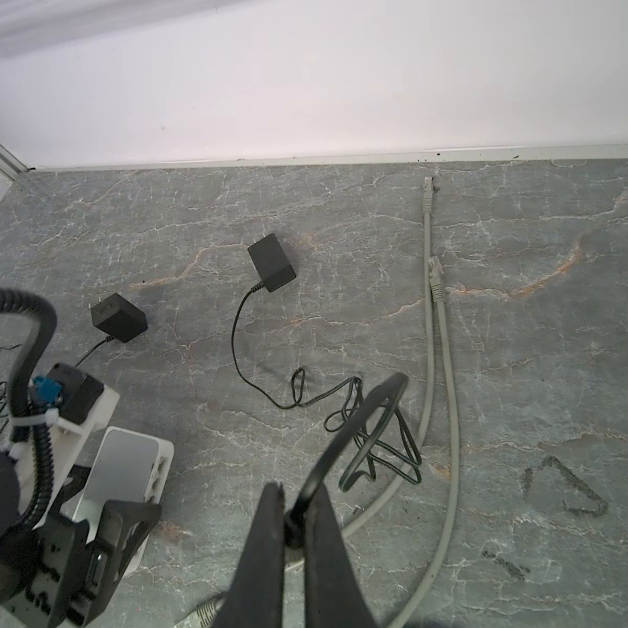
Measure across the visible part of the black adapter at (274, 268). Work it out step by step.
Actual size ≈ 5.4 cm
Opposite edges: (259, 241), (283, 285)
Size in pixels = √((283 − 259)² + (285 − 241)²) = 50 px
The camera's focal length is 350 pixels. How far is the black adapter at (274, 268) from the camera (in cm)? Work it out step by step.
Depth = focal length × actual size ÷ size in pixels = 350 × 5.4 ÷ 50 = 37.8 cm
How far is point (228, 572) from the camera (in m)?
0.284
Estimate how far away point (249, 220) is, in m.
0.448
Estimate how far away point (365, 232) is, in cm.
38.9
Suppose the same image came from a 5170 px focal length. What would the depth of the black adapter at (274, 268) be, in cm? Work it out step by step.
Depth = focal length × actual size ÷ size in pixels = 5170 × 5.4 ÷ 50 = 558.4 cm
